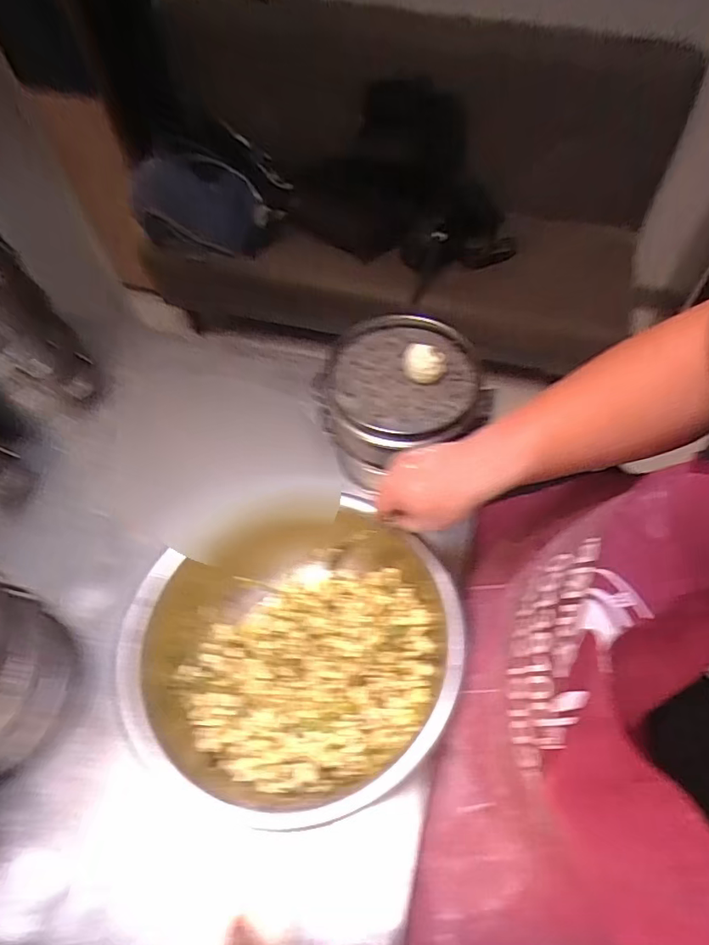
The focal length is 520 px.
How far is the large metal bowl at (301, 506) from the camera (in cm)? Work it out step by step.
Endpoints: (289, 477), (289, 832)
Real span: about 38.5 cm
Apparent span = 832 - 477 = 355 px
Depth = focal length * real span / apparent span = 520 * 38.5 / 355 = 56.4 cm
